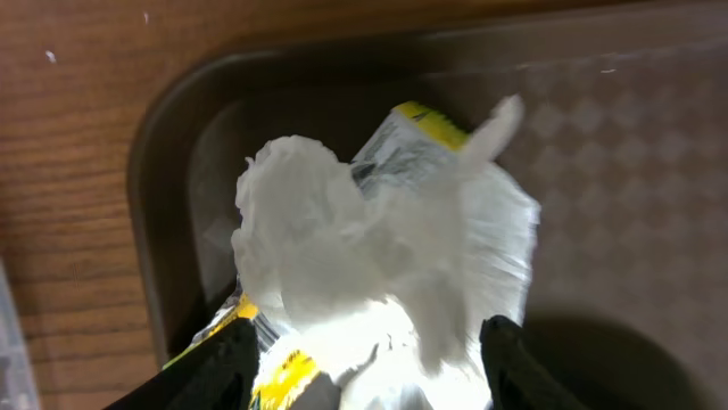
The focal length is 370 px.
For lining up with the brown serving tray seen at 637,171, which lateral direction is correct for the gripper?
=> right
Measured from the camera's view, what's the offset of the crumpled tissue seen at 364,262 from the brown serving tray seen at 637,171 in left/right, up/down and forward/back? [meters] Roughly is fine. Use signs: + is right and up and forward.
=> (-0.11, -0.03, -0.05)
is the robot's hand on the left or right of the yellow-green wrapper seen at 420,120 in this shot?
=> left
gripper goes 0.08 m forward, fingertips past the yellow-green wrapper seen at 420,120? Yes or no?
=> yes
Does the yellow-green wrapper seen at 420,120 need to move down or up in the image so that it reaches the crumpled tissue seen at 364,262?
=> down
